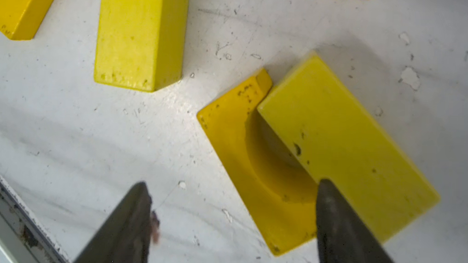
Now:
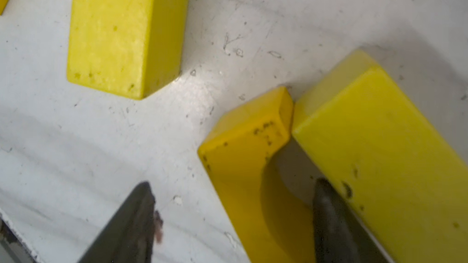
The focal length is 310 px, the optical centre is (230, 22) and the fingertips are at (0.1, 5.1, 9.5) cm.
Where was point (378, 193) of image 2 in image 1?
[318, 149]
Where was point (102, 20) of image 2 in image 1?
[122, 32]
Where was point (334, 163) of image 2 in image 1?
[287, 129]
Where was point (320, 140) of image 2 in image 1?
[277, 111]
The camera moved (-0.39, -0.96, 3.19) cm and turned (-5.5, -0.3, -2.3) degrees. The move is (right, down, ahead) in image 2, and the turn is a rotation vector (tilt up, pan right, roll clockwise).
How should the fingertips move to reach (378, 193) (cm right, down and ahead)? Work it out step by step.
In image 1: (318, 149)
Lens distortion: small
Without the rotation = (318, 149) rotated by (5.5, 0.3, 2.3) degrees = (312, 119)
Disparity in y = 119 - 193 = -74 px
Pixels from centre = 119 - 22 = 97 px
Depth = (focal length * move down - pixels from centre * move ahead) / disparity = (310 * (-0.96) - 97 * 3.19) / (-74) = (-297.6 - 309.43) / (-74) = -607.03 / (-74) = 8.2 cm
Right of the camera: about 3.9 cm
Down from the camera: about 4.2 cm
Offset = (right, down, depth) - fingertips = (3.9, 4.2, 8.2) - (0.1, 5.1, 9.5) = (3.8, -0.9, -1.3) cm
Between the fingers? maybe
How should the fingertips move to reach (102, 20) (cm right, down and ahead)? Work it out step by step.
In image 1: (122, 32)
Lens distortion: small
Without the rotation = (122, 32) rotated by (5.5, 0.3, 2.3) degrees = (124, -2)
Disparity in x = 124 - 102 = 22 px
Pixels from centre = 124 - 230 = -106 px
Depth = (focal length * move right - pixels from centre * move ahead) / disparity = (310 * (-0.39) - (-106) * 3.19) / 22 = (-120.9 - (-338.14)) / 22 = 217.24 / 22 = 9.9 cm
Right of the camera = (x - centre x) * depth / focal length = (102 - 230) * 9.9 / 310 = -4.1 cm
Down from the camera = (y - centre y) * depth / focal length = (20 - 22) * 9.9 / 310 = -0.1 cm
Offset = (right, down, depth) - fingertips = (-4.1, -0.1, 9.9) - (0.1, 5.1, 9.5) = (-4.2, -5.2, 0.4) cm
Between the fingers? no
